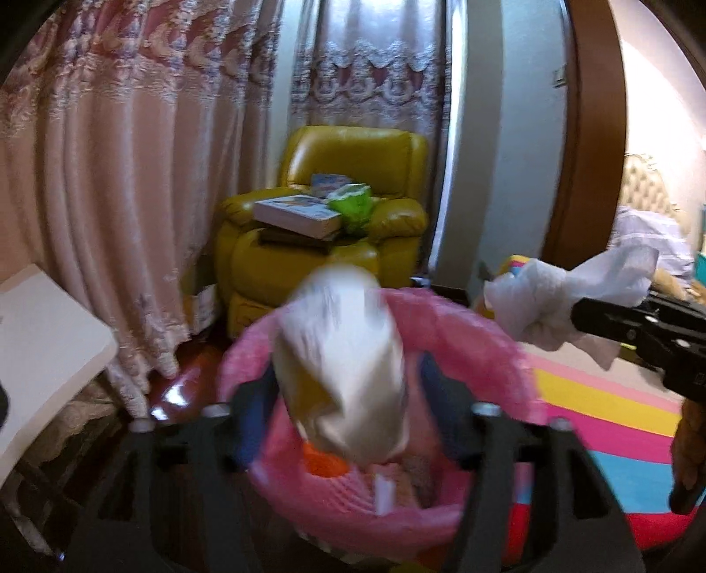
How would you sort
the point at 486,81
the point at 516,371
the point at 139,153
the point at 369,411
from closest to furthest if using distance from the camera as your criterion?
the point at 369,411 < the point at 516,371 < the point at 139,153 < the point at 486,81

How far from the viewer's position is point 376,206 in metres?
1.161

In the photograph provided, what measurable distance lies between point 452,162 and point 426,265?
750 millimetres

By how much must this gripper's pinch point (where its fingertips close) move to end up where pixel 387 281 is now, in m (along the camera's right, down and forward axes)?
(0.129, -0.066, 0.862)

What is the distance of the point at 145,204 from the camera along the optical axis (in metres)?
0.708

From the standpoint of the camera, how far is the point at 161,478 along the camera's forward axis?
0.047 metres

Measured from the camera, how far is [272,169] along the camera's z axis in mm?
1505

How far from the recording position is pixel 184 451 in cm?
5.8

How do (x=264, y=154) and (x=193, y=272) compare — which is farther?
(x=264, y=154)

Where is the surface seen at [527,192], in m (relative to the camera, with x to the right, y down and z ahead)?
(0.720, -0.401, 0.892)

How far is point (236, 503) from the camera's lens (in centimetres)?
4.2

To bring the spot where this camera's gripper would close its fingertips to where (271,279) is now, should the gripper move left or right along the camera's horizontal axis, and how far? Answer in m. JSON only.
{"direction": "left", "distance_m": 0.307}

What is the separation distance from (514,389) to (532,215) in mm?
951

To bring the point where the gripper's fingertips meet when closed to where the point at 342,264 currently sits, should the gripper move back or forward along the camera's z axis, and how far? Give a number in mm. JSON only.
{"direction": "forward", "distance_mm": 843}

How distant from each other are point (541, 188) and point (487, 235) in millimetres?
665

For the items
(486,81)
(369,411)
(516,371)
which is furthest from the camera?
(486,81)

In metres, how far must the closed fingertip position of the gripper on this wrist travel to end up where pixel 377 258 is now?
0.874

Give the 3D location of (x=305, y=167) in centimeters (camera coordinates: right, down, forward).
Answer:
(-28.3, -73.0, 147.3)

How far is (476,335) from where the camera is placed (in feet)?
0.775

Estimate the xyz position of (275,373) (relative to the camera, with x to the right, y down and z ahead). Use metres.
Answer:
(-0.030, 0.033, 0.099)

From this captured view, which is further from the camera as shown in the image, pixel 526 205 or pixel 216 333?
pixel 216 333

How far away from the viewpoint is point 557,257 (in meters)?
0.697

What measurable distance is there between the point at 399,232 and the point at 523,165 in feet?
2.204

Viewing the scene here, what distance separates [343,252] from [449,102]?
1259 millimetres

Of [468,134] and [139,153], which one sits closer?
[139,153]

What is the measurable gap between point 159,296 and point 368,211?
95.8cm

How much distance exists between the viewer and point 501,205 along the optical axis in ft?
4.022
